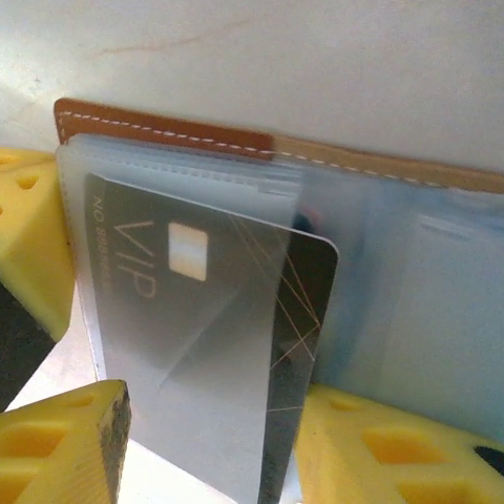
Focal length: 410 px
what is distance of the black credit card at column 196, row 315 to the camera
Answer:
It's 0.088 metres away.
How far across, left or right, is the black credit card at column 196, row 315 from the jaws?
Answer:
For the black credit card at column 196, row 315: 0.003 metres left.
